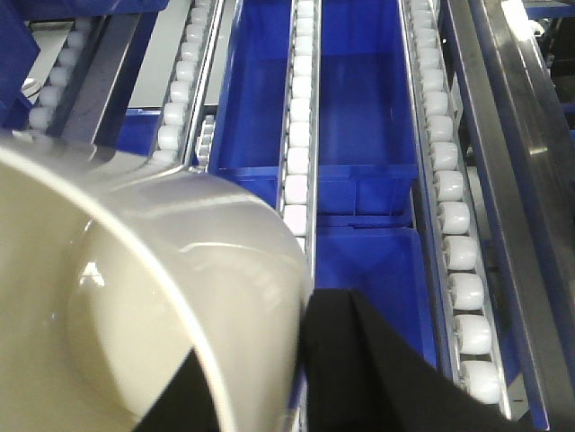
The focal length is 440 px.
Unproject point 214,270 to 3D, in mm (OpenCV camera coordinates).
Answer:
(-13, 12, 80)

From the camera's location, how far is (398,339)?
9.1 cm

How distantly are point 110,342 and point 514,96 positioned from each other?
463 mm

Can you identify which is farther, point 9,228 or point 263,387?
point 9,228

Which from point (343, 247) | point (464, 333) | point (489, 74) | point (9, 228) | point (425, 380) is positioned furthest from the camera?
point (343, 247)

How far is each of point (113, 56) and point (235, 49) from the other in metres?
0.399

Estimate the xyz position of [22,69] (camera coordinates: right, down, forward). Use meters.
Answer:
(-0.339, -0.169, 0.574)

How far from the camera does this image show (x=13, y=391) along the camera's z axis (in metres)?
0.130

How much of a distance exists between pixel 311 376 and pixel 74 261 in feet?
0.336

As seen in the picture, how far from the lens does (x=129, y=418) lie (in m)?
0.147

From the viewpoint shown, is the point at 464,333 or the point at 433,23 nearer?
the point at 464,333

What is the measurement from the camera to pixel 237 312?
0.261 feet

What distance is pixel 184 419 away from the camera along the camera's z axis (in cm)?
6.9

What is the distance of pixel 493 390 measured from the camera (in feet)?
1.109

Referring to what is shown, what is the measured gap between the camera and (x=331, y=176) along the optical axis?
0.722 meters

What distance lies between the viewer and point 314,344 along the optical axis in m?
0.094

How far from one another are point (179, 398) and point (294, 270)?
46 millimetres

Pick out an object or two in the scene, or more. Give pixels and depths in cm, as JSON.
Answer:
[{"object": "roller lanes", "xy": [301, 135], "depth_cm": 48.6}]
